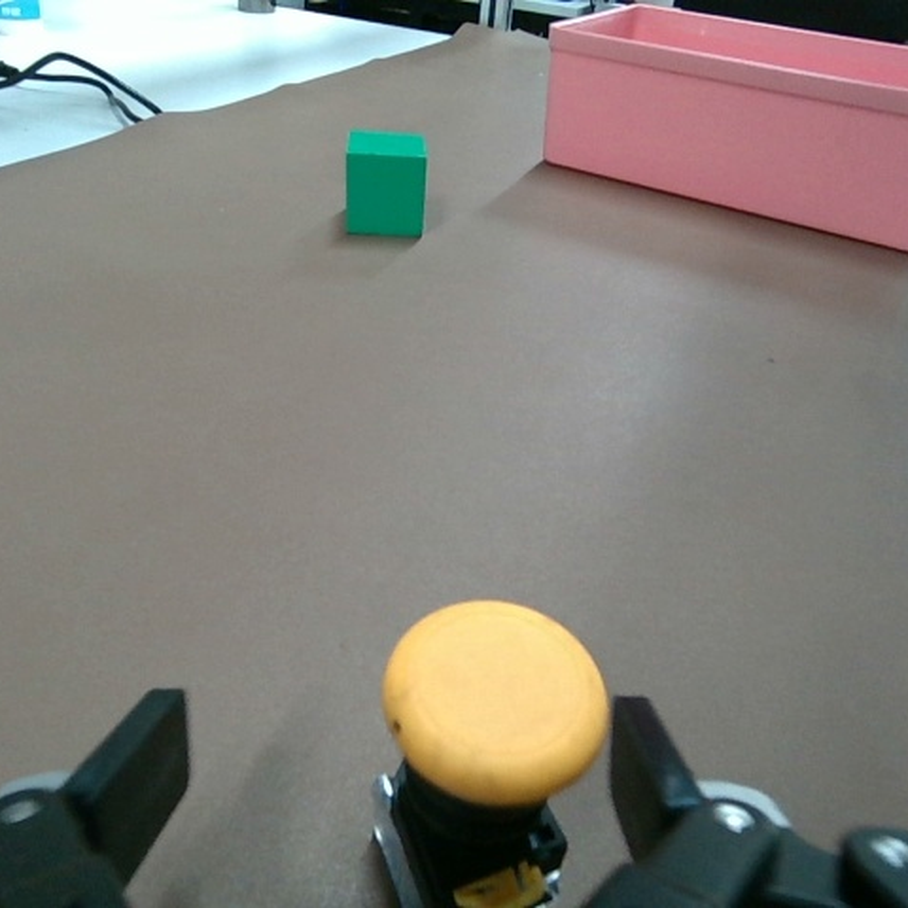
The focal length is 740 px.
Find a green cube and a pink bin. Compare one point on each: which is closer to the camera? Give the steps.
Green cube: pixel (388, 161), depth ≈ 43.3 cm
Pink bin: pixel (833, 133), depth ≈ 49.9 cm
Compare the depths: 43.3 < 49.9
Closer: green cube
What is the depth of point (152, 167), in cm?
52.1
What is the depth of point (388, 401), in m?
0.32
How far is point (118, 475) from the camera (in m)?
0.27
